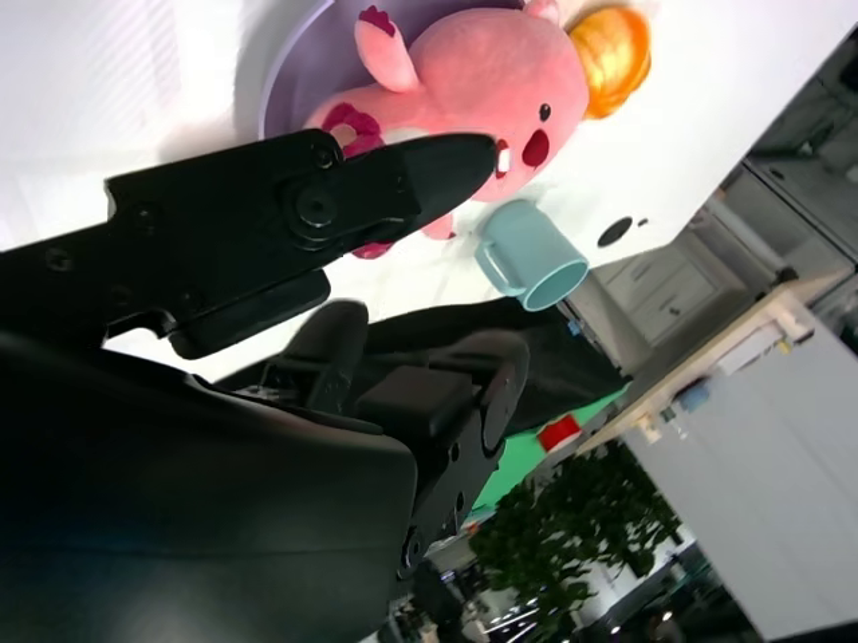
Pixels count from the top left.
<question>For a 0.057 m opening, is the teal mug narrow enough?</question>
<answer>No.</answer>
